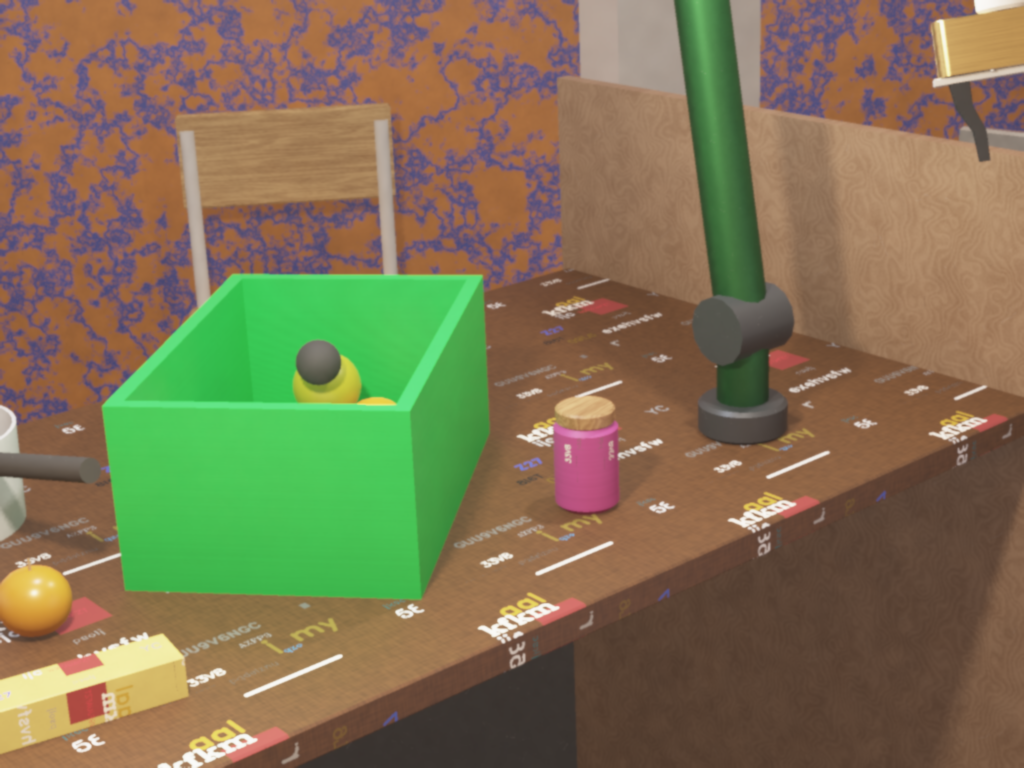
Quick one: depth of pixel <915, 520>? Give it in metres. 2.05 meters
Checking: how far is the jar near <586, 455> from my camera right now? Give it in metres. 1.62 meters
Estimate the camera's range to the ball near <318, 362>. Give it in metres. 1.69 meters
Guess how far pixel <585, 225> is from the lens. Give it in metres. 2.36 meters
distance from the jar near <586, 455> to the ball near <318, 362>? Give it in metres. 0.27 meters
How much is the distance from pixel <385, 442> to pixel <915, 520>? Give it in metres. 0.83 meters
